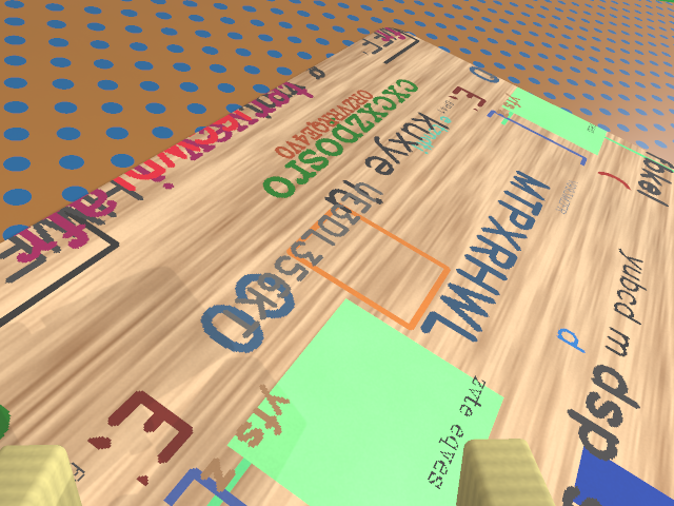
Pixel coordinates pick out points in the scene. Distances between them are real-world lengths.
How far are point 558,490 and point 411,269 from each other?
7.8cm

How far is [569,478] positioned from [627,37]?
40.4cm

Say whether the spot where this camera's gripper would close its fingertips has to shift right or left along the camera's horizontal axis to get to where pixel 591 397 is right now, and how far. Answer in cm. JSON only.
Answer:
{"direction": "right", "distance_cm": 8.9}

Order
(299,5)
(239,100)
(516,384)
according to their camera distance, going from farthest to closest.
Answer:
(299,5)
(239,100)
(516,384)

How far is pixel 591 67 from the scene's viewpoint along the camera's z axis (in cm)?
36.3

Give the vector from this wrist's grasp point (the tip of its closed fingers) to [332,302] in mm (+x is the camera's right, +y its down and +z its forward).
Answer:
(10, -22, 77)

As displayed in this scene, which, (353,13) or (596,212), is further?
(353,13)

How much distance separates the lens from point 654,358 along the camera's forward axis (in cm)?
18.4

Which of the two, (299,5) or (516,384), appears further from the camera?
(299,5)

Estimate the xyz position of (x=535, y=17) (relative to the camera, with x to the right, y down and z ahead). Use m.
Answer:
(0.149, -0.177, 0.407)

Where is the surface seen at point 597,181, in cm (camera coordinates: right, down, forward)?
(12.4, -3.4, 25.8)

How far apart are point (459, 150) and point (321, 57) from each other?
0.088m

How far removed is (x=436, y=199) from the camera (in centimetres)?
21.6

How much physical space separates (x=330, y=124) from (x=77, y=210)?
11.1cm

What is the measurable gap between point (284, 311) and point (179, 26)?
17.4cm

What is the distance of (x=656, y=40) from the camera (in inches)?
17.47

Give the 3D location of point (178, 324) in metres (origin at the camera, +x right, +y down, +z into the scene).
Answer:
(-0.043, 0.019, 0.147)

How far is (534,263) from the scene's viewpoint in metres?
0.204

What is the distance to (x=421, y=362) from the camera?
15.9 centimetres

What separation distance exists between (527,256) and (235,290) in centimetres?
11.2

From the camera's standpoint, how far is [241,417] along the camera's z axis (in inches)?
5.25

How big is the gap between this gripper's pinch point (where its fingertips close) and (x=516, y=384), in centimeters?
9.8

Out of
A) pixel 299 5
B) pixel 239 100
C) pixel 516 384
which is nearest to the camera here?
pixel 516 384

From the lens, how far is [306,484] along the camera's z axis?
0.126m

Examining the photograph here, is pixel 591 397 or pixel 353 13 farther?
pixel 353 13

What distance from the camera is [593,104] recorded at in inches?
12.64
